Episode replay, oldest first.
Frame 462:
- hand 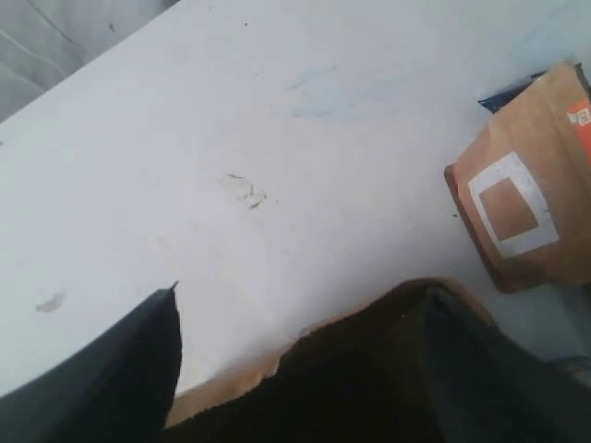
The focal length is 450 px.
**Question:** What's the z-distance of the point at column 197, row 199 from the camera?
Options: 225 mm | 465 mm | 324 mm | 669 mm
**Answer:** 465 mm

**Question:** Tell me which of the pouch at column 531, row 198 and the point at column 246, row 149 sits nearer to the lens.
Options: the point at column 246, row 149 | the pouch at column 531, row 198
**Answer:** the pouch at column 531, row 198

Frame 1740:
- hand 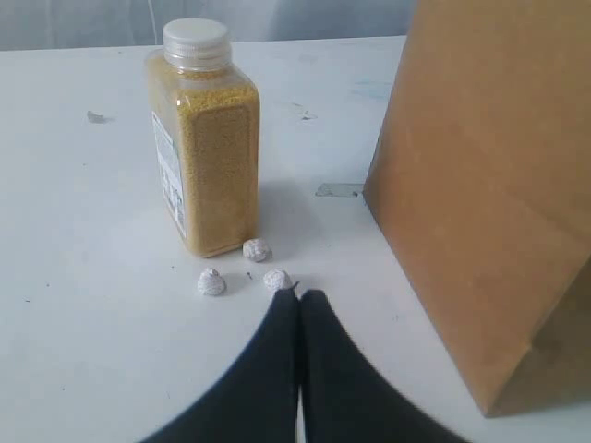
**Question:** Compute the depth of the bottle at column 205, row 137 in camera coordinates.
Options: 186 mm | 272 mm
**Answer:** 272 mm

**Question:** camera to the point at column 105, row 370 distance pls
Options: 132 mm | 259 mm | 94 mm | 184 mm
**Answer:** 259 mm

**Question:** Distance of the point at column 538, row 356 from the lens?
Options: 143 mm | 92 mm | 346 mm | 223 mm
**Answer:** 223 mm

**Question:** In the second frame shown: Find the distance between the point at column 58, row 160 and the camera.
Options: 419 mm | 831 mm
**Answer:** 419 mm

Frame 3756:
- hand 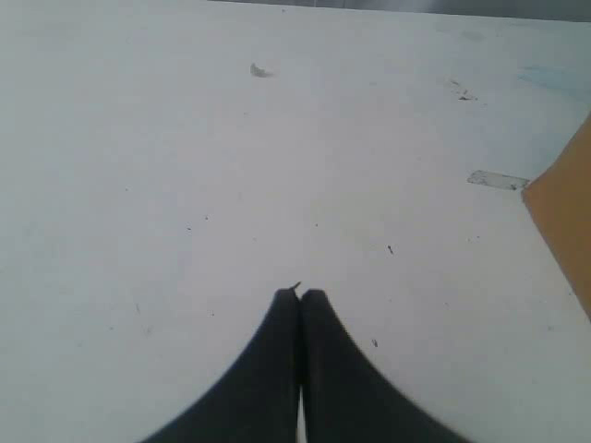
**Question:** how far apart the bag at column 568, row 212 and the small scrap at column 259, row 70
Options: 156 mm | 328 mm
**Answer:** 328 mm

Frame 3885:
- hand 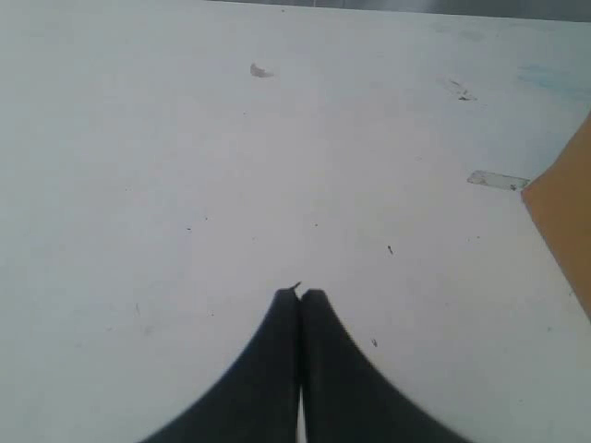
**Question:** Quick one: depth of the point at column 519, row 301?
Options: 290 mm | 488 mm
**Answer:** 290 mm

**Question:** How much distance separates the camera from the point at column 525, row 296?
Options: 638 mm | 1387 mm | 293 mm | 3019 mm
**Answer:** 293 mm

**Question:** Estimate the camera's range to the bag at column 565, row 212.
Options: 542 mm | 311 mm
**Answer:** 311 mm

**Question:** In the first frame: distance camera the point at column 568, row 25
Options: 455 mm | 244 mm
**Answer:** 455 mm

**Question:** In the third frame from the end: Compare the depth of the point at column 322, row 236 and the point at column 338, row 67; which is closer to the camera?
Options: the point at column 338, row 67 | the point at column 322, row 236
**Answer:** the point at column 322, row 236

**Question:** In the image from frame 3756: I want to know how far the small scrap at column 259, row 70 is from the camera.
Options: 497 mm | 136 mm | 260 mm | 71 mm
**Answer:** 497 mm

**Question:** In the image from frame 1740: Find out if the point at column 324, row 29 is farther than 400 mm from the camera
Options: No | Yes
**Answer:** Yes

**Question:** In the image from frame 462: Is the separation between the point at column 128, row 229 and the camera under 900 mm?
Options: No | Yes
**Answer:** Yes

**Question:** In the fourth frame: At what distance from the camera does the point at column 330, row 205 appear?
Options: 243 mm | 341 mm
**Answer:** 341 mm

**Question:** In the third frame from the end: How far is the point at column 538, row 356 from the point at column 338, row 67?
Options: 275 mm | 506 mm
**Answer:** 506 mm

